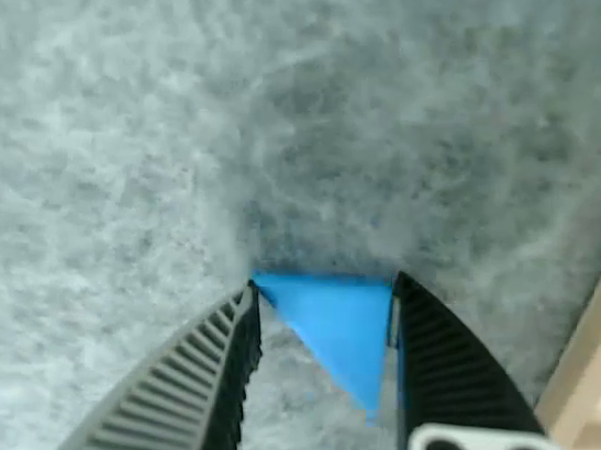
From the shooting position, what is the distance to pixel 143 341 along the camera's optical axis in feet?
0.427

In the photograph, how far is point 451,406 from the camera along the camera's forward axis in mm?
84

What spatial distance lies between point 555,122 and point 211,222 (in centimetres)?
7.6

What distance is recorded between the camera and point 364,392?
0.118 metres

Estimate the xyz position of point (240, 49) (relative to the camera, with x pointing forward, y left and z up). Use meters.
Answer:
(0.092, 0.011, 0.032)

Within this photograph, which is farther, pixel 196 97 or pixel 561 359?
pixel 561 359

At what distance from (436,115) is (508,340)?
0.068 meters

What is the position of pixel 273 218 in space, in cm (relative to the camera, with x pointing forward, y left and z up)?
(11.2, 0.6, 0.1)

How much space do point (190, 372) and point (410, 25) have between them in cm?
7.6

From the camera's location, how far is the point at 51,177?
10.5cm

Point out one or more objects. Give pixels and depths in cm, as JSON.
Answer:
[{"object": "light blue triangle", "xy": [335, 327], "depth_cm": 11.5}]

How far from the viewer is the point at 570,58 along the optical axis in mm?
95

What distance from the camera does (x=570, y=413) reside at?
0.135m

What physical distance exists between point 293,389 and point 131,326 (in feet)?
0.157

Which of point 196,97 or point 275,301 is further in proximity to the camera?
point 275,301

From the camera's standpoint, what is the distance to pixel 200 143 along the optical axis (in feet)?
0.334

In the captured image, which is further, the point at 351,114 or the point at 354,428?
the point at 354,428

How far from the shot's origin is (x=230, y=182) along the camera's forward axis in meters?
0.107
